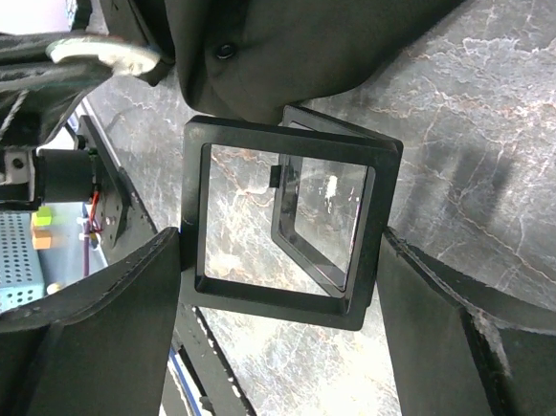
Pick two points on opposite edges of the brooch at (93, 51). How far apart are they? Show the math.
Actual size: about 4.1 cm
Edges: (51, 43), (157, 64)
Size in the image = sqrt((157 - 51)^2 + (64 - 43)^2) = 108 px
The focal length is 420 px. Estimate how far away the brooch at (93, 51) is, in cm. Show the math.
Depth = focal length * actual size / size in the image = 420 * 4.1 / 108 = 15.9 cm
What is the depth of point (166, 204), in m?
0.365
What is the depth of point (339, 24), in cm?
17.5
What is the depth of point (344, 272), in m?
0.142
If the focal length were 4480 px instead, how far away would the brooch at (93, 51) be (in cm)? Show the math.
Depth = focal length * actual size / size in the image = 4480 * 4.1 / 108 = 170.1 cm
